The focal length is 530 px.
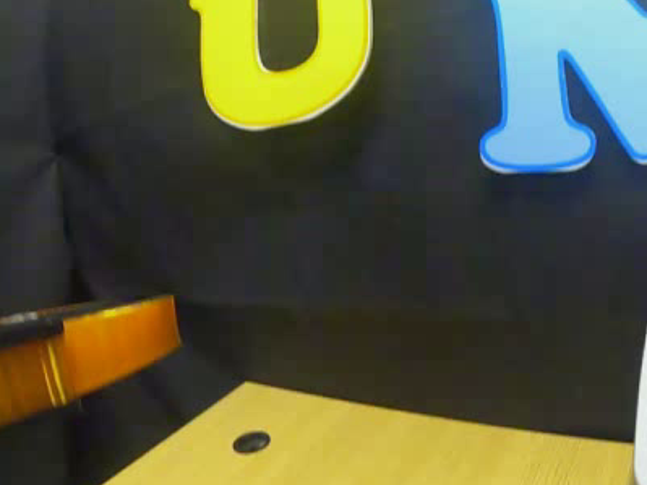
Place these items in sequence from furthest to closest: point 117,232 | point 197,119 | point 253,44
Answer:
point 117,232 > point 197,119 > point 253,44

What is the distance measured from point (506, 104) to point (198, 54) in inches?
16.58

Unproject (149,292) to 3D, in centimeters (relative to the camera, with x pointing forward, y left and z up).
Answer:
(86.1, 30.1, -8.5)

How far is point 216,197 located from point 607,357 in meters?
0.553

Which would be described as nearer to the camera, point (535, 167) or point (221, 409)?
point (535, 167)

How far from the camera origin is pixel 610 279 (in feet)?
1.527

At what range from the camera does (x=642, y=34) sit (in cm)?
38.3

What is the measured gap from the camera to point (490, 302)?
1.799ft

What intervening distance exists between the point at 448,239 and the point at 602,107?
0.758ft

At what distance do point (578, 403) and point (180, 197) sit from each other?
2.059 feet

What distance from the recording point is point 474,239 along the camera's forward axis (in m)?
0.541

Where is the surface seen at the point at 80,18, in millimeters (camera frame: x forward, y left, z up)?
(767, 447, 471)

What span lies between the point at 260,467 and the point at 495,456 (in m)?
0.297

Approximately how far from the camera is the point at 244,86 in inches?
25.06

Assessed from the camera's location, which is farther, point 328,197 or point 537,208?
point 328,197

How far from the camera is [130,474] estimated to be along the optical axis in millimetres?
625

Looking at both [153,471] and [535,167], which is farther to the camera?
[153,471]

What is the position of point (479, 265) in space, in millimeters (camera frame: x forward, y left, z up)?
(546, -168, -25)

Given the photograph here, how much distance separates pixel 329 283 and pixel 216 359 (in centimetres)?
29.8

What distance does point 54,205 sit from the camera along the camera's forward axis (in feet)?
2.889

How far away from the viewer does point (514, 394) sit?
561 millimetres

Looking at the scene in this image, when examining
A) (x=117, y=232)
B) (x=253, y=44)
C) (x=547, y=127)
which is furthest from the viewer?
(x=117, y=232)

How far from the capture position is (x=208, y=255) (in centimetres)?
76.0
